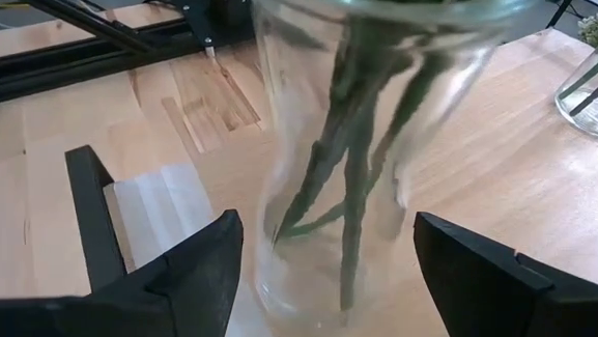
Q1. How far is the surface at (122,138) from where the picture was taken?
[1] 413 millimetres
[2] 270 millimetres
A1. [1]

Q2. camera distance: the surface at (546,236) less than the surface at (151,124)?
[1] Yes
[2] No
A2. [1]

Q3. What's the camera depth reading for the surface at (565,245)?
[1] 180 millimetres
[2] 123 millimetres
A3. [1]

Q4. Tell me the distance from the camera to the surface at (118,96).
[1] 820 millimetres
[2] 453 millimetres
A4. [2]

